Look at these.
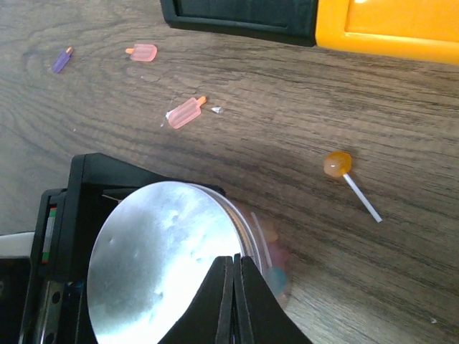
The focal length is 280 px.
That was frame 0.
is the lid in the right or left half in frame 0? left
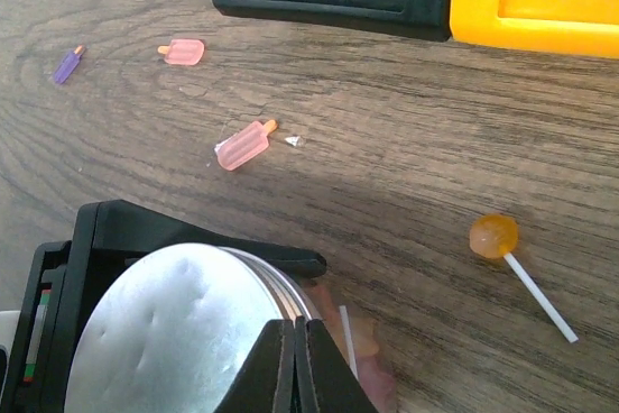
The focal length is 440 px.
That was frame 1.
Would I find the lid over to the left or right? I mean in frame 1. left
